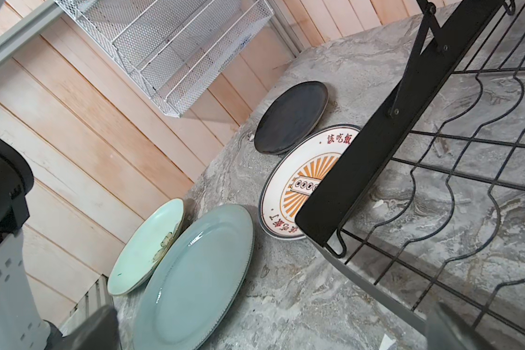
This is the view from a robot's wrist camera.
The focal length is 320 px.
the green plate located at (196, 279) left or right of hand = left
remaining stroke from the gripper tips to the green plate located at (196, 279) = 264 mm
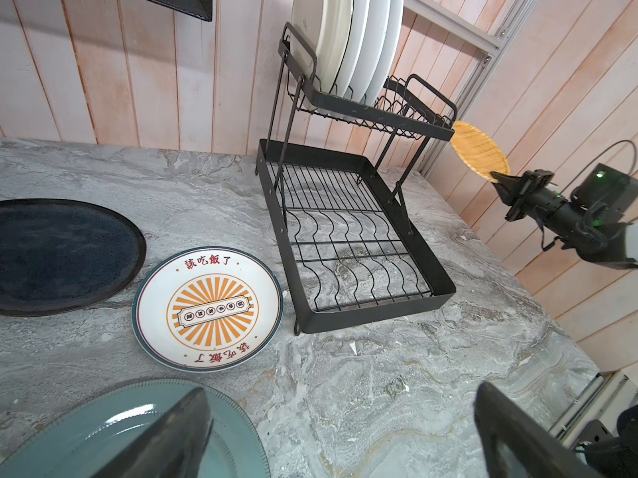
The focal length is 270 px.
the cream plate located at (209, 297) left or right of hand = left
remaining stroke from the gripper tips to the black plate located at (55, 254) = 236 mm
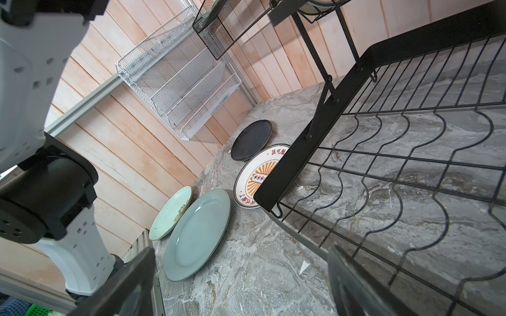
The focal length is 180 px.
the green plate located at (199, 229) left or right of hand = left
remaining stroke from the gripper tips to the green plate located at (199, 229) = 268 mm
